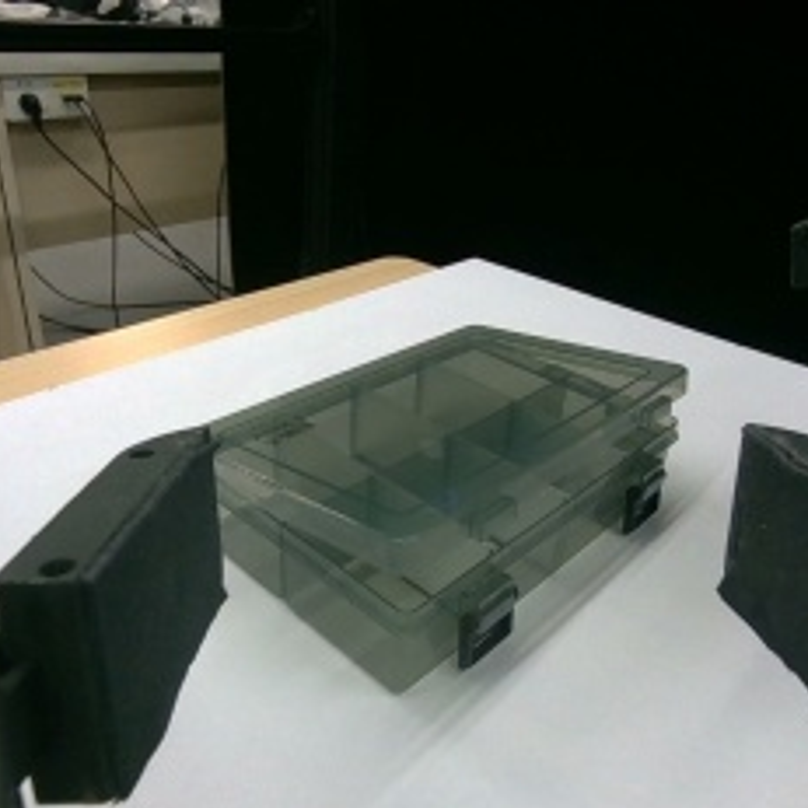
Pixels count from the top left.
**The box width? Answer in cm.**
20.5 cm

**What distance separates the box from the camera? Answer in cm.**
25.7 cm

